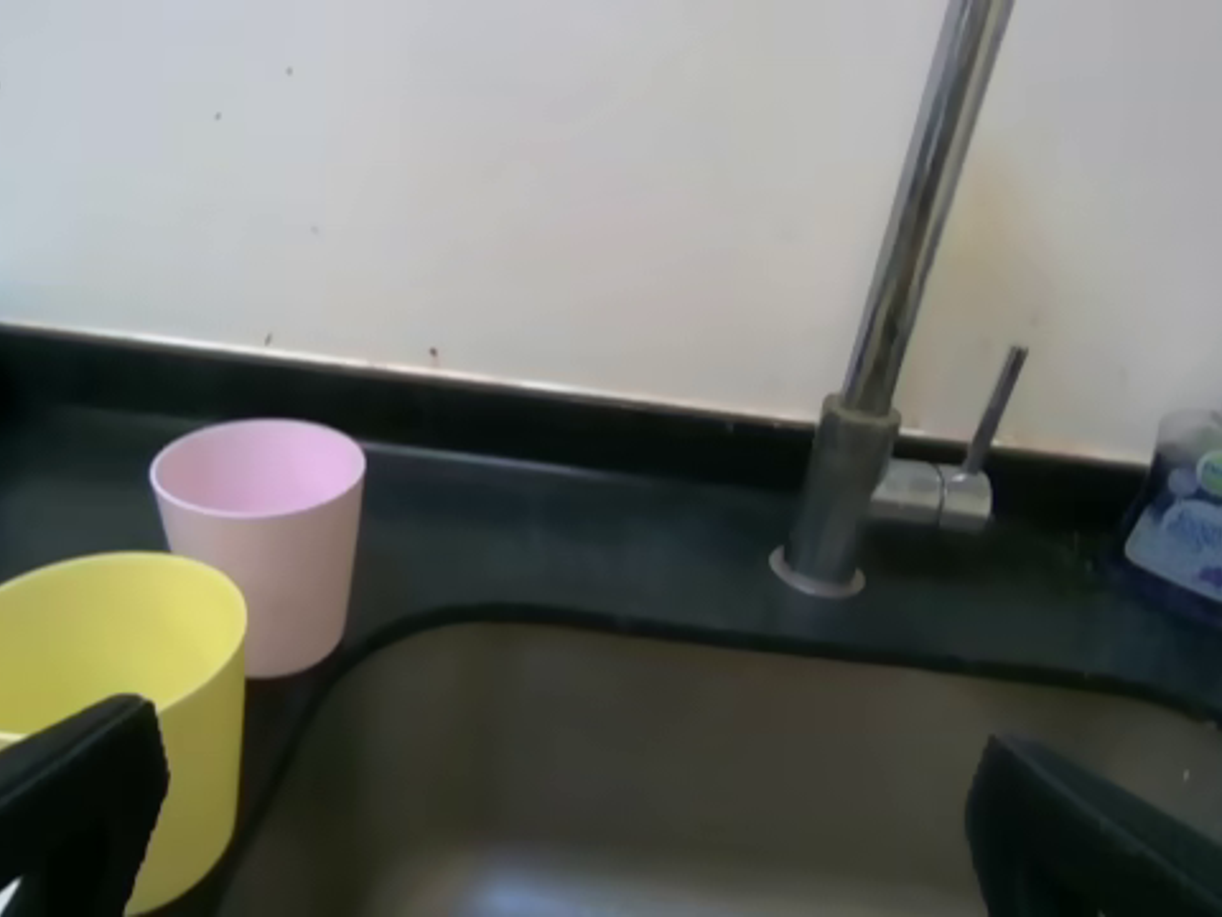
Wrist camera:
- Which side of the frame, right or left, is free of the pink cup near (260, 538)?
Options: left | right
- right
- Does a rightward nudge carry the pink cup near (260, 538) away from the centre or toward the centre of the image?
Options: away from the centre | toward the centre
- toward the centre
